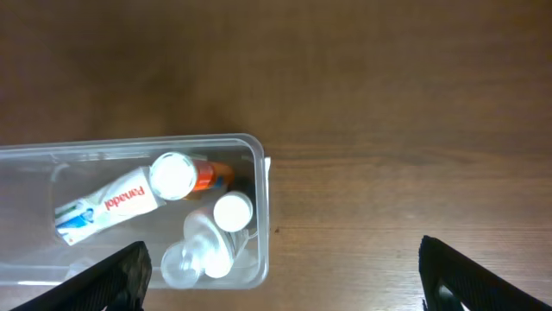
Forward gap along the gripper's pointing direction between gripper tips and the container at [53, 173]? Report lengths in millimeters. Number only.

258

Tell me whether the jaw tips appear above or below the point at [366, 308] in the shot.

above

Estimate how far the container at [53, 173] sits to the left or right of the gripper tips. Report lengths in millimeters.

301 left

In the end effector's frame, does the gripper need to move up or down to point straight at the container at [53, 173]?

down

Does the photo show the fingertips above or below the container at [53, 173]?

below

